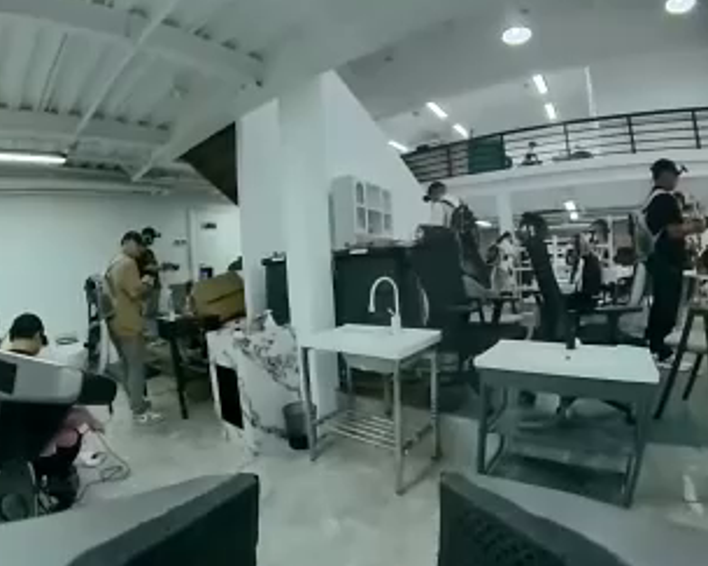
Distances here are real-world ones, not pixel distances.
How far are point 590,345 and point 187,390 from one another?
3.675m

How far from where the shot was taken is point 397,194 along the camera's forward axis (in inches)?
198.88

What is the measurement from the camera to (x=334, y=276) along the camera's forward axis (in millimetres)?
2592

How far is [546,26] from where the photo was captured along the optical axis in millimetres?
5135

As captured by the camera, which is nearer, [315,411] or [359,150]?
[315,411]

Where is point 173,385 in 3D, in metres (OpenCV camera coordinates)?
(-2.105, 1.181, 3.712)

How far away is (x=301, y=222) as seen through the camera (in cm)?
240.2

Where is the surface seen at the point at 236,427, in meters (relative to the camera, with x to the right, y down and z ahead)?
(-0.831, 1.016, 2.284)

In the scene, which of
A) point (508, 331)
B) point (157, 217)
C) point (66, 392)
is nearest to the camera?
point (66, 392)

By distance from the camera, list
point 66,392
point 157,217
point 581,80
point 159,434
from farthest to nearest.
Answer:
point 581,80, point 157,217, point 159,434, point 66,392

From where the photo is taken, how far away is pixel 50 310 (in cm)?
371.7

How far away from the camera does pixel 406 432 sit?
2.109m

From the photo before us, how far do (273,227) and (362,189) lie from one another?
1.357m

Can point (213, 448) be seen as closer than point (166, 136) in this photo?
Yes

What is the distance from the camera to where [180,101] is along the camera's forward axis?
10.213 ft

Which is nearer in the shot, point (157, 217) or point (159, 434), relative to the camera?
point (159, 434)

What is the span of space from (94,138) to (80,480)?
3243 millimetres

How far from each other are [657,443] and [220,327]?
3413 millimetres

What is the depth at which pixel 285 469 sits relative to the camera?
1985mm

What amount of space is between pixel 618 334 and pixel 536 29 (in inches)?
251.67

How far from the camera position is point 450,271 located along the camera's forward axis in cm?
237.9

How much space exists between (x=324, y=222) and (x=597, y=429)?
2.092 metres

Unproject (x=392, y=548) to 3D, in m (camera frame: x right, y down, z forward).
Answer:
(0.174, 1.150, 1.289)
